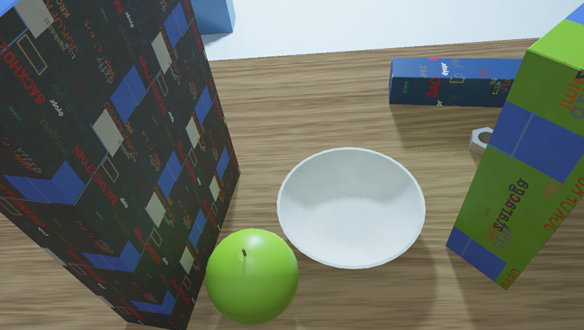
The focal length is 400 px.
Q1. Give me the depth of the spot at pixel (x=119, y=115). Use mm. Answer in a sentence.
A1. The camera sees the spot at pixel (x=119, y=115) at a depth of 240 millimetres.

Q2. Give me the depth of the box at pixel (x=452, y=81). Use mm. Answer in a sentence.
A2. The camera sees the box at pixel (x=452, y=81) at a depth of 493 millimetres.

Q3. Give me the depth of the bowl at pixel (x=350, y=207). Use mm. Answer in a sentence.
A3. The camera sees the bowl at pixel (x=350, y=207) at a depth of 430 millimetres.

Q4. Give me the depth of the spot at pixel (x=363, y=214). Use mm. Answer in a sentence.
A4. The camera sees the spot at pixel (x=363, y=214) at a depth of 423 millimetres.

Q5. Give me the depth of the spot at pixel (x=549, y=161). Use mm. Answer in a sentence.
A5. The camera sees the spot at pixel (x=549, y=161) at a depth of 254 millimetres.

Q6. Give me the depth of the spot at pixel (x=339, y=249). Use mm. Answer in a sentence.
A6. The camera sees the spot at pixel (x=339, y=249) at a depth of 397 millimetres.

